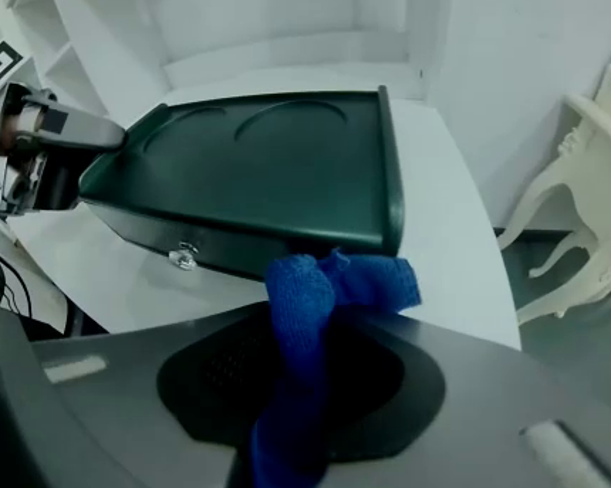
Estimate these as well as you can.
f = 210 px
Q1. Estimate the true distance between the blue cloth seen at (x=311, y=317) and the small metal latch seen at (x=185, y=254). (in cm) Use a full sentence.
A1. Between the blue cloth seen at (x=311, y=317) and the small metal latch seen at (x=185, y=254), the distance is 9.4 cm.

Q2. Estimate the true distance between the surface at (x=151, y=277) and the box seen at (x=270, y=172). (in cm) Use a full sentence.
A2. Between the surface at (x=151, y=277) and the box seen at (x=270, y=172), the distance is 14.7 cm.

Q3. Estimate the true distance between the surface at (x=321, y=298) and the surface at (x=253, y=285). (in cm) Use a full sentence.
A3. Between the surface at (x=321, y=298) and the surface at (x=253, y=285), the distance is 7.9 cm.

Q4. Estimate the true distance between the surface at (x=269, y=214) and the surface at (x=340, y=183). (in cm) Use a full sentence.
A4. Between the surface at (x=269, y=214) and the surface at (x=340, y=183), the distance is 3.8 cm.

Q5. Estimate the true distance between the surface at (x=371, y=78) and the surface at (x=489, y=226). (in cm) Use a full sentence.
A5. Between the surface at (x=371, y=78) and the surface at (x=489, y=226), the distance is 32.6 cm.

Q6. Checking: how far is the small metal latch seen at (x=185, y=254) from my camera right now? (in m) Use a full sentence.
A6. The z-distance from the camera to the small metal latch seen at (x=185, y=254) is 0.131 m.

